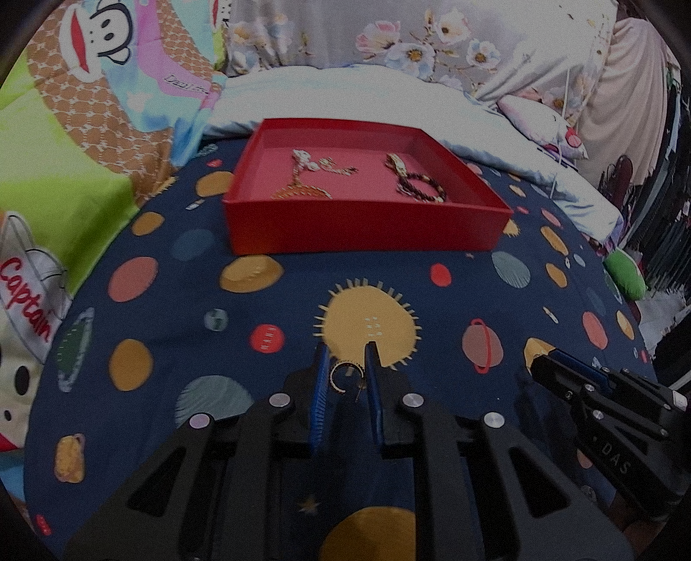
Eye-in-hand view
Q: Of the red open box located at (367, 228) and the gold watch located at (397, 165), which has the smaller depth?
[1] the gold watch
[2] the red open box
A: [2]
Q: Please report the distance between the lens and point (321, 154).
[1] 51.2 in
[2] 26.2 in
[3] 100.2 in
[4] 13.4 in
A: [4]
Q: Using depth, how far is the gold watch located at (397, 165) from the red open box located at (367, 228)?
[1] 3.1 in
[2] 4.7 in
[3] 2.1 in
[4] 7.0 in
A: [4]
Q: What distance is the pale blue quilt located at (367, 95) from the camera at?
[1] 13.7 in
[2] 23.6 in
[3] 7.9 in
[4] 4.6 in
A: [2]
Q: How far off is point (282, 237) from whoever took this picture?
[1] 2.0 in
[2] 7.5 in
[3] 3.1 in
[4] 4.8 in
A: [2]
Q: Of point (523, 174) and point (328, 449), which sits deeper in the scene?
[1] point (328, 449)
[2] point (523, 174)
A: [2]
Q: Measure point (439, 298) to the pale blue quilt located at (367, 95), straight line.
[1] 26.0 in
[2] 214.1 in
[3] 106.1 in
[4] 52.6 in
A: [1]
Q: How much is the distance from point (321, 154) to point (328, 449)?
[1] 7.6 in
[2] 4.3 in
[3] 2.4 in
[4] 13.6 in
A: [4]
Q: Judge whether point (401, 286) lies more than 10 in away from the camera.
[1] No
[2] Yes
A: [1]
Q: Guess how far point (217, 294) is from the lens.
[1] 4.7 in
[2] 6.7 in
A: [2]
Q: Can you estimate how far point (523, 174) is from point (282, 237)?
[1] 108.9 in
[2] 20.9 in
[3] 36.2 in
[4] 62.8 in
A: [2]
